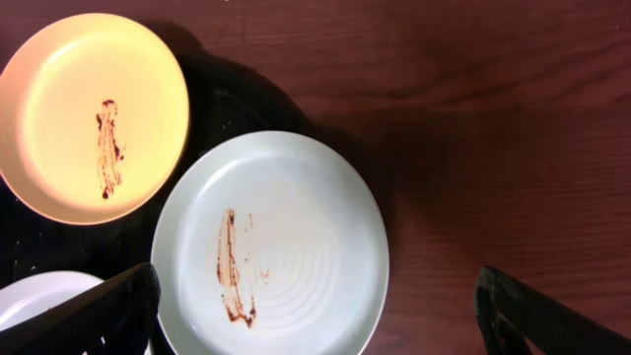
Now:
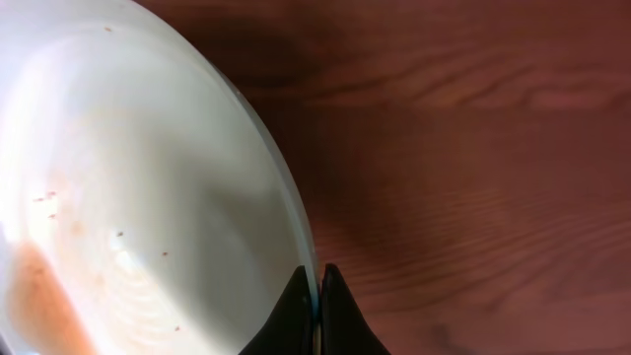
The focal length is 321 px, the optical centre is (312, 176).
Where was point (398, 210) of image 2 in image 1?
[537, 213]
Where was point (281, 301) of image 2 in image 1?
on the gripper
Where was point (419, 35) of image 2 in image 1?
[558, 34]
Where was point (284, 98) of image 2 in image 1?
[412, 107]
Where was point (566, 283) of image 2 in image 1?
out of view
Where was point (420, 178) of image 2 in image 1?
[564, 181]
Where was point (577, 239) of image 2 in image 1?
out of view
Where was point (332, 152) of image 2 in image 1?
[460, 154]
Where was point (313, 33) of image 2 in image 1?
[438, 49]
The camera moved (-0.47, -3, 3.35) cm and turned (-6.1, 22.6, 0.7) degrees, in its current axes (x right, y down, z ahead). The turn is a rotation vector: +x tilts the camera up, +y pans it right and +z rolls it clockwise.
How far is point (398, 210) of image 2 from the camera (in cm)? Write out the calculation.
Match in image 1: (537, 213)
Lens distortion: small
Without the rotation = (537, 213) rotated by (6.1, -22.6, -0.7) degrees = (382, 173)
Shift in y = 173 - 210 = -37 px
Pixels from centre = 173 - 176 = -3 px
Depth = (focal length * move down - pixels from centre * move ahead) / shift = (321 * (-3) - (-3) * 3.35) / (-37) = (-963 - (-10.05)) / (-37) = -952.95 / (-37) = 25.8 cm
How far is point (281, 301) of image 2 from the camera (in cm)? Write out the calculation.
Match in image 1: it moves with the camera, so can't triangulate
Depth ≈ 7.5 cm
